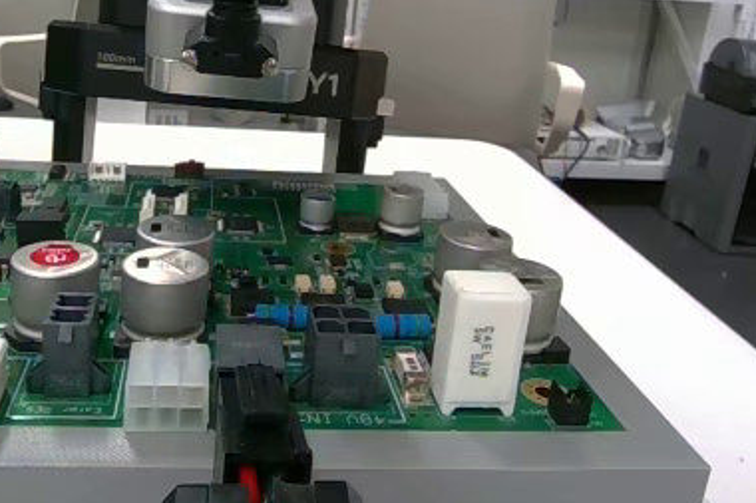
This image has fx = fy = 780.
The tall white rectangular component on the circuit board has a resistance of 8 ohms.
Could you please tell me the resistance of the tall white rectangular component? 8 ohms
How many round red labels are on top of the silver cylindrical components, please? One
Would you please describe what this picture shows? A green circuit board with silver cylindrical components and several connectors sits in a grey tray or frame on a white table, with a black connector held at the bottom of the view.
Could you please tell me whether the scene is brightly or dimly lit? Brightly lit
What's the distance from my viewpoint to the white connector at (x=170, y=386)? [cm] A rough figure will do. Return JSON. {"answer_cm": 13}
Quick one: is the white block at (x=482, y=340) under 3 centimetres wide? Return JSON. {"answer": true}
